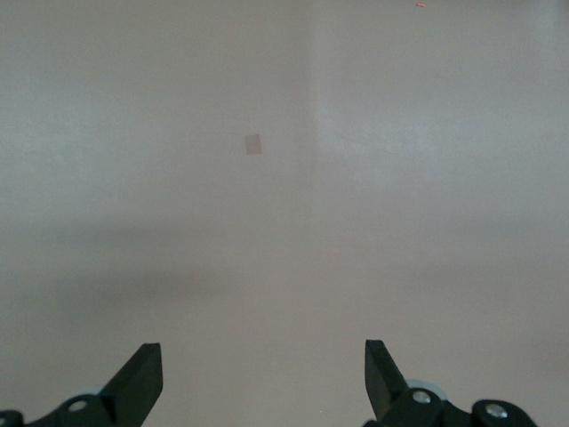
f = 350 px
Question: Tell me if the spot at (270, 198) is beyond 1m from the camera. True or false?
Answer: false

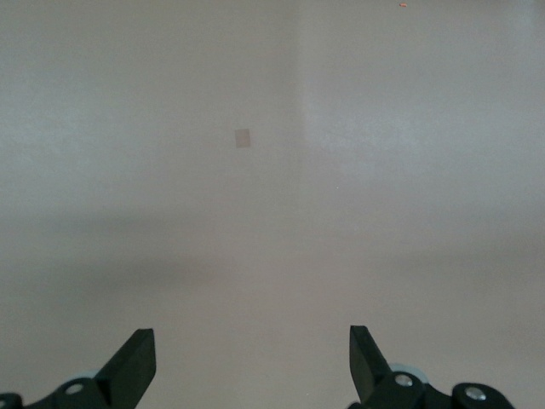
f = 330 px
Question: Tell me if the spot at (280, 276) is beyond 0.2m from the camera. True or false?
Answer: true

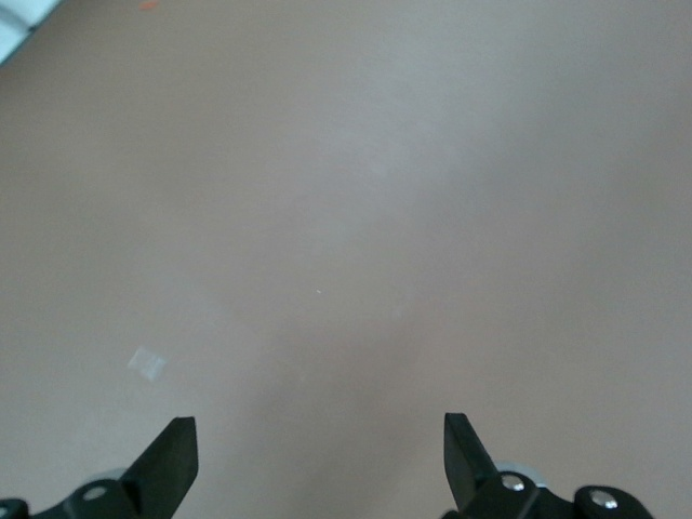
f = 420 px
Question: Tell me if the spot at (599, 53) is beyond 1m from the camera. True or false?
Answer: false

